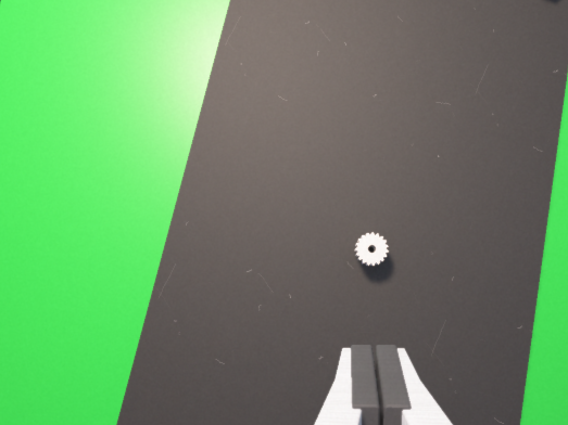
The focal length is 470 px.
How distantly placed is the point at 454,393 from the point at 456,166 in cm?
19.3

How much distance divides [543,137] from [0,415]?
1.711 feet

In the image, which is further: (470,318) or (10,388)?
(10,388)

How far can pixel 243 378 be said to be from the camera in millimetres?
406

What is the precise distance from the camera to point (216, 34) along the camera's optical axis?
0.453 m

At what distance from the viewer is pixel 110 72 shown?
45.9cm

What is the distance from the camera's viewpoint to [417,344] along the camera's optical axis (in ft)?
1.290

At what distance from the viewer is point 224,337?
413 mm

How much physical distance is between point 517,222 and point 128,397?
36.1 cm

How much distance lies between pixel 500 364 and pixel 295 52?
0.330m

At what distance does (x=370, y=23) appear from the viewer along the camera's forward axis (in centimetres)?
43.4

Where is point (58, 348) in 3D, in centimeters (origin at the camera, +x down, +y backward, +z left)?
(11.4, -43.1, 18.7)

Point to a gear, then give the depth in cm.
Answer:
[370,242], 38.5 cm

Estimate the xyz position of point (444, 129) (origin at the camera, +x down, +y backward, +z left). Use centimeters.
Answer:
(-7.5, -41.4, -14.6)

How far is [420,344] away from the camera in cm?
39.3

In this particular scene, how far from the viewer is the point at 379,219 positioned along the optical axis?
0.410 meters
